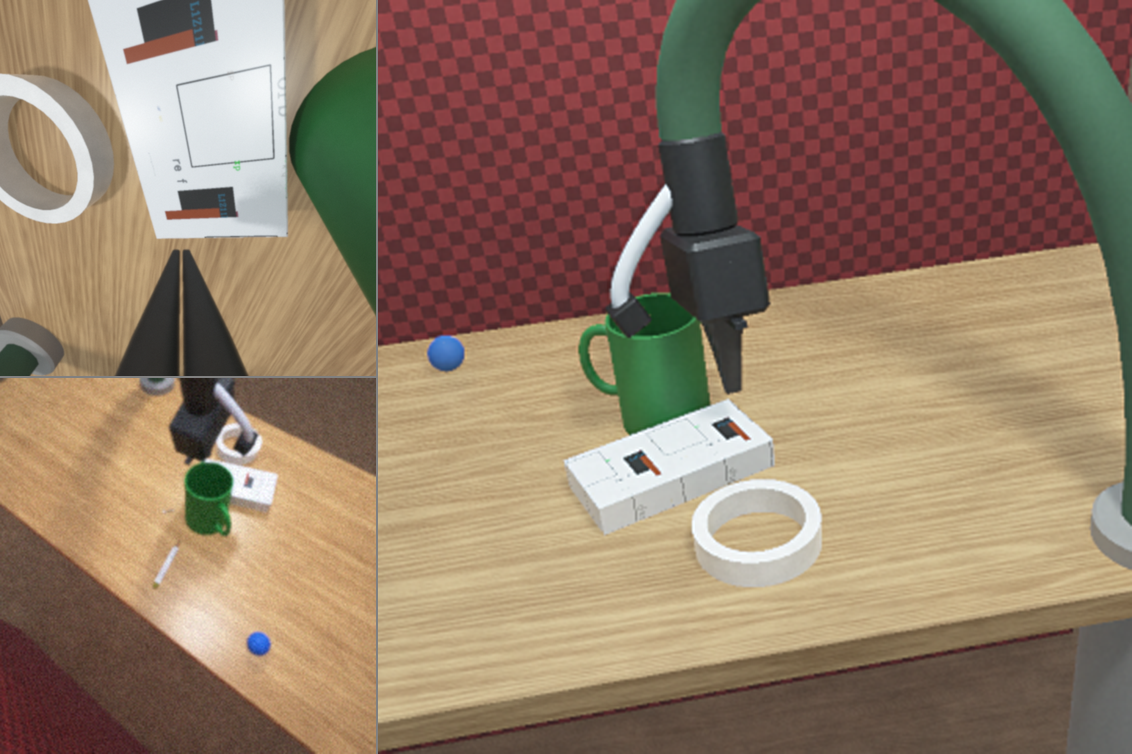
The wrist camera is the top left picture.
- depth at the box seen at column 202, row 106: 0.101 metres.
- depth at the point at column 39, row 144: 0.166 metres.
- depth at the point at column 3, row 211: 0.208 metres.
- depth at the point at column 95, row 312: 0.243 metres.
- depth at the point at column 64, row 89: 0.135 metres.
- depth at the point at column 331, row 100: 0.081 metres.
